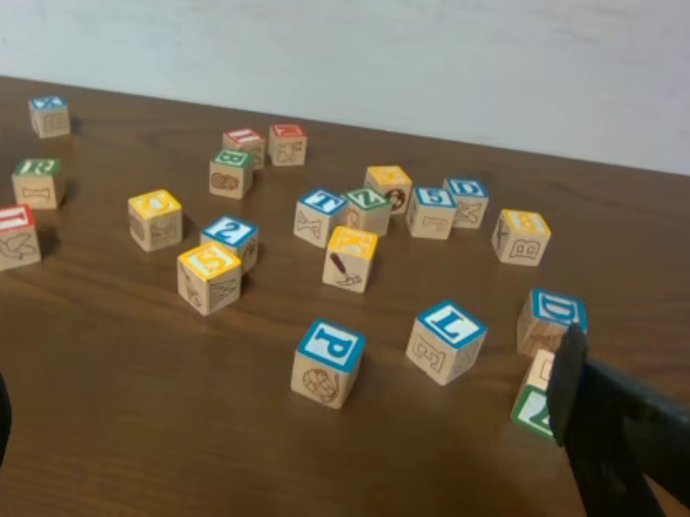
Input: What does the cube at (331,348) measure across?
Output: 3.2 cm
